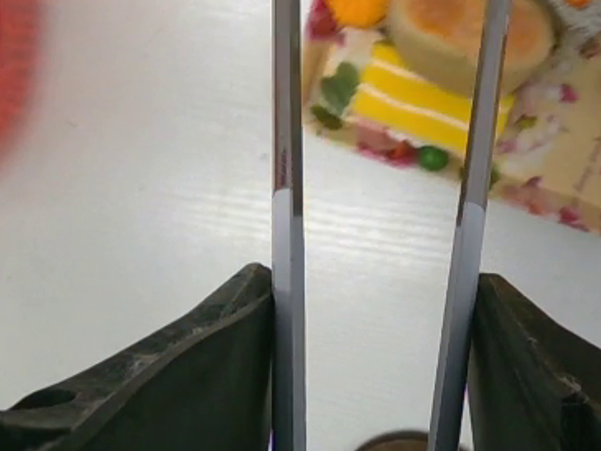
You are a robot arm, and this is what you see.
[request] For my depth test, please say which of the spot at (563, 145) and the spot at (116, 109) is the farther object.
[reply] the spot at (116, 109)
[request] The spot at (552, 402): less than 4.5 centimetres from camera? Write 1 for yes and 0 for no.
[reply] 0
[request] Which is closer: the spot at (139, 102), the spot at (25, 349)?
[reply] the spot at (139, 102)
[request] Does the spot at (51, 46) sit beyond the 50 centimetres mark from the camera? Write 1 for yes and 0 for no.
[reply] 0
[request] Range to the spot at (381, 328)? No need to be exact. Spell it out.
[reply] thirty-four centimetres
